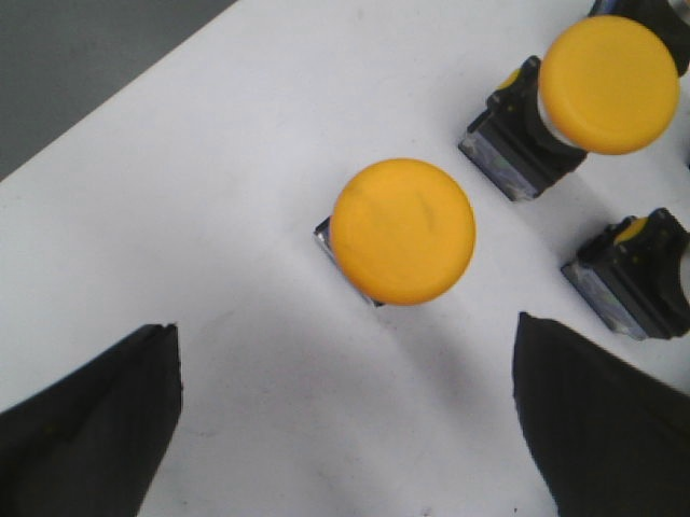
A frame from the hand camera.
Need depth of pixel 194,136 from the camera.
Approximately 20.7 cm.
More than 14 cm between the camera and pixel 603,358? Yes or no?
No.
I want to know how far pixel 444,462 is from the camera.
20.2 cm or so.
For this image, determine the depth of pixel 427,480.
It's 20.1 cm away.
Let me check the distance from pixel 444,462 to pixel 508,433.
roughly 2.7 cm
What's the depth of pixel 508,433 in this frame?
Depth: 20.5 cm.
